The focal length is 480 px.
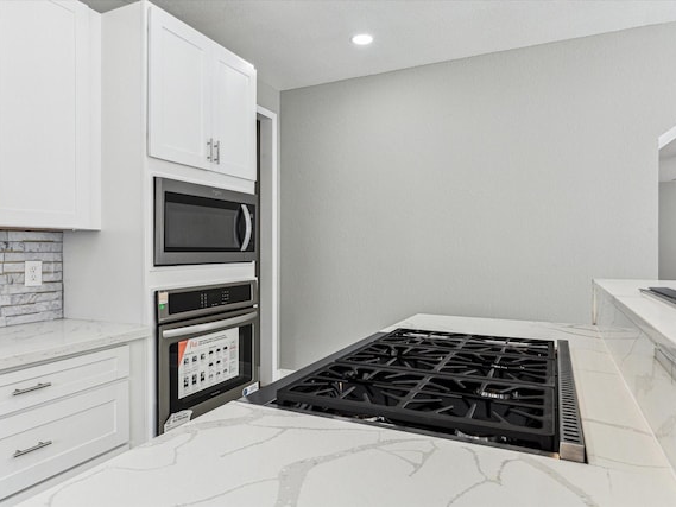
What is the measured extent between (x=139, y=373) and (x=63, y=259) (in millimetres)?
733

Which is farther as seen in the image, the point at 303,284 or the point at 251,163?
the point at 303,284

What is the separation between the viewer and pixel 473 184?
10.7 ft

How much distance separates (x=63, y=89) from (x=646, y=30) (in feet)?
10.2

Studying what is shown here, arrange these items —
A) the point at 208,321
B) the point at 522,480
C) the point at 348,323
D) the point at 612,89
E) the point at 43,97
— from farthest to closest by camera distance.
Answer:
the point at 348,323 → the point at 612,89 → the point at 208,321 → the point at 43,97 → the point at 522,480

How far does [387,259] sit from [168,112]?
190 centimetres

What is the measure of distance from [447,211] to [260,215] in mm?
1500

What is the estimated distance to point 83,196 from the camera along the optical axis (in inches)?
83.6

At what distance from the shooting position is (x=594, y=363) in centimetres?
120

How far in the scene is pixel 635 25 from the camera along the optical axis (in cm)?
280

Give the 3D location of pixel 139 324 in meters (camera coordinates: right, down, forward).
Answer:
(-0.84, 0.30, 2.05)

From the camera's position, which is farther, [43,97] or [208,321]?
[208,321]

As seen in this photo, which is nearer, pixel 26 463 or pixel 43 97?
pixel 26 463

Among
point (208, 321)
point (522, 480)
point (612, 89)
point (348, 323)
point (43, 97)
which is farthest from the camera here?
point (348, 323)

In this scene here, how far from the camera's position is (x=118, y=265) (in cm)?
213

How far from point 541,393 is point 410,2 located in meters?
2.30

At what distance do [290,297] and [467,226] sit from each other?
1521 mm

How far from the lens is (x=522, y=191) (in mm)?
3124

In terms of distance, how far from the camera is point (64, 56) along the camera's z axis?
2.03m

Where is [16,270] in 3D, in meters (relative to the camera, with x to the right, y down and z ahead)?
(-1.39, 0.07, 2.09)

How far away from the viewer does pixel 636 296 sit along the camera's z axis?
122cm

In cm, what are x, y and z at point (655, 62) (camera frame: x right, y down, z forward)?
(183, -111, 279)

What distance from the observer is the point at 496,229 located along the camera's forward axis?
3.20 metres
